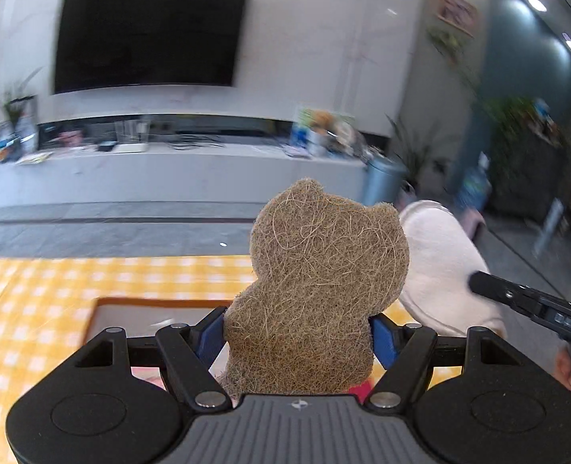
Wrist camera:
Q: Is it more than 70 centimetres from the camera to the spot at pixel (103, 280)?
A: No.
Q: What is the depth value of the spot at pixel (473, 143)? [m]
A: 2.120 metres.
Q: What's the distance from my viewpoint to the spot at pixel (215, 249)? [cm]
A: 130.7 centimetres.
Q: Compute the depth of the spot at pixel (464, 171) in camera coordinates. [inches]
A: 88.9 inches.
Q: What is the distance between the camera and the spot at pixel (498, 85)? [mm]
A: 1875 millimetres.
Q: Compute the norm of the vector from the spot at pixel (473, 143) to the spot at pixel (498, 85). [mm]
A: 622 millimetres.
